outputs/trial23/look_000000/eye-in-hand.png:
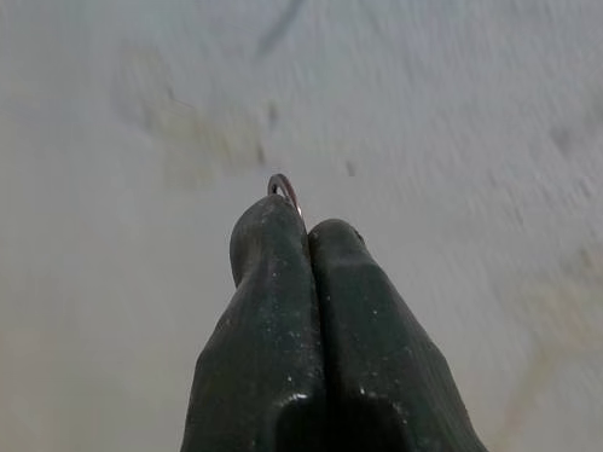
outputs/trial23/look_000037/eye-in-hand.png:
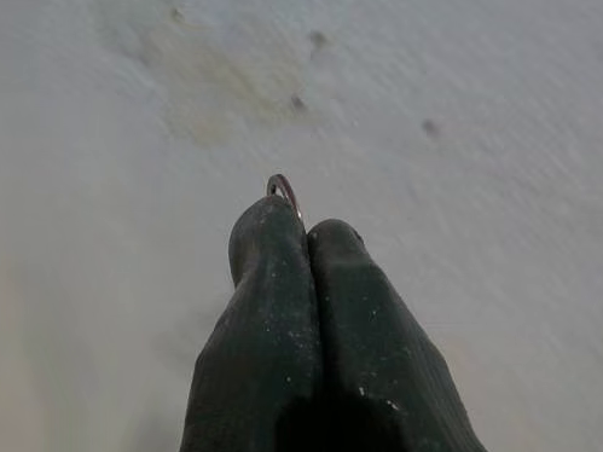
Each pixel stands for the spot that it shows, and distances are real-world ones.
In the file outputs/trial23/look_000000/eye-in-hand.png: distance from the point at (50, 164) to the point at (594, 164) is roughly 0.339 m
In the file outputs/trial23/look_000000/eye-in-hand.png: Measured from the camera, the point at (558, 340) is 0.250 m away.
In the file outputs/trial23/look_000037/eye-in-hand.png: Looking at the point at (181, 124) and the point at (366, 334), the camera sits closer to the point at (366, 334).
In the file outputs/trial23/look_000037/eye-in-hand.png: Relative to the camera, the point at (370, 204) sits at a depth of 0.204 m.
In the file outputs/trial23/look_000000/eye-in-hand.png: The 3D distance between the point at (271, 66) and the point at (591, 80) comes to 0.147 m.
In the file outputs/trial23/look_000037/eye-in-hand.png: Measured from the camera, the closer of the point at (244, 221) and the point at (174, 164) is the point at (244, 221).
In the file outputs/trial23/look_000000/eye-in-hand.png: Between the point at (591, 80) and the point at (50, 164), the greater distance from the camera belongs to the point at (50, 164).
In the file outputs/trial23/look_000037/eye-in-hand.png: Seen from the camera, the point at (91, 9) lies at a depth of 0.231 m.
